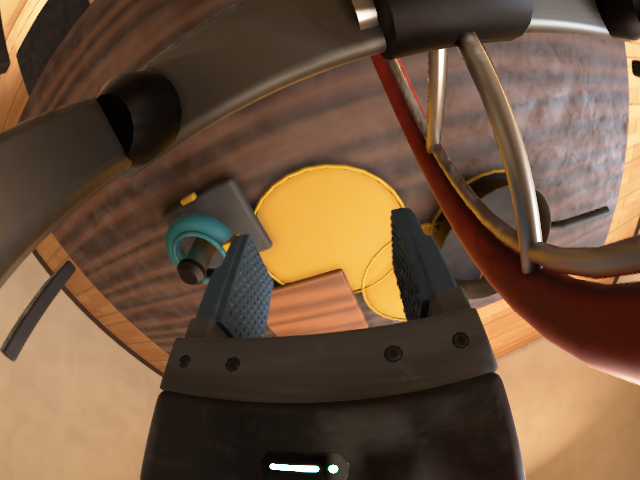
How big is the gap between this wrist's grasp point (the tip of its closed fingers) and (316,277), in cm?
34.5

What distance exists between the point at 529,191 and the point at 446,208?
9.5cm

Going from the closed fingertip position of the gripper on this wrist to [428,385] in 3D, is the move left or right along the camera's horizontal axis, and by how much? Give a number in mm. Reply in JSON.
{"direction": "right", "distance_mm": 22}

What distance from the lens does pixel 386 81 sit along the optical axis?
20.5 centimetres

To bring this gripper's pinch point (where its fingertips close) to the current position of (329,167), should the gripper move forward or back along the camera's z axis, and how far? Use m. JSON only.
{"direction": "forward", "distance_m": 0.221}

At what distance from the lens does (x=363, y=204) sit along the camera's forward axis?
0.387m

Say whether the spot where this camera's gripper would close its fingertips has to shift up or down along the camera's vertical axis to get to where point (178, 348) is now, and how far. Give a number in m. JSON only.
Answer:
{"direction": "down", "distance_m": 0.030}

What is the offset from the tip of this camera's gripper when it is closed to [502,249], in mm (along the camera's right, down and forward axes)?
(97, 0, -16)

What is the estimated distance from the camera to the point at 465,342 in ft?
0.175

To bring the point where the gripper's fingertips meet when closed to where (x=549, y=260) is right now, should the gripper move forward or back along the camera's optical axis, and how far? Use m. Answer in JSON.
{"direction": "back", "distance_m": 0.061}

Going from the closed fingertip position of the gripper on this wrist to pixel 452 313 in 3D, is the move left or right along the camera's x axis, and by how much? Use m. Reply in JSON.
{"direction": "right", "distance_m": 0.033}

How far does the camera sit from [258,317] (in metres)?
0.116

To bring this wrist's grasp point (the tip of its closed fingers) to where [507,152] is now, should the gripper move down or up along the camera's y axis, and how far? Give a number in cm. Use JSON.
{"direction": "up", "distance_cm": 4.1}

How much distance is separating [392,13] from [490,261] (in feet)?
0.419

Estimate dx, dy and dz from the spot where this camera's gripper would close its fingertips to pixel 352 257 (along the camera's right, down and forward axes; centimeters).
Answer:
(5.4, 2.6, 31.7)

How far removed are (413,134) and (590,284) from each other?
0.187 meters

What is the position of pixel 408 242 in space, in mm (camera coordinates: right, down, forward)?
(34, 1, 96)

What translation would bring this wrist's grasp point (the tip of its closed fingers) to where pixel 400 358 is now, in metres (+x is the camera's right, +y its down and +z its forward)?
(0.017, 0.023, -0.076)

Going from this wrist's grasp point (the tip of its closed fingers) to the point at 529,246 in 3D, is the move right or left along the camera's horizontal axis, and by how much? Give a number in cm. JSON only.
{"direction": "right", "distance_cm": 8.8}

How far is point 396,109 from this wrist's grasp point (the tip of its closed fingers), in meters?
0.165
